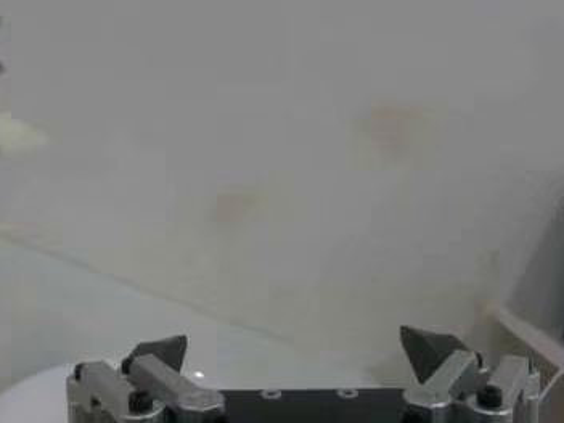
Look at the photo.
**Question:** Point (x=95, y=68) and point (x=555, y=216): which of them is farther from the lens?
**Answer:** point (x=555, y=216)

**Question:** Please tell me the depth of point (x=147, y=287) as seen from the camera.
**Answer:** 683 mm

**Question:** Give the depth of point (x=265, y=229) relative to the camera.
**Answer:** 699 mm

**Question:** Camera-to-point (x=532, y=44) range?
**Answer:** 712 mm

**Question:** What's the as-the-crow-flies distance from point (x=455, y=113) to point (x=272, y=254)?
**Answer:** 308 mm

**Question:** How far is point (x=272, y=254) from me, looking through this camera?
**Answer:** 705 mm

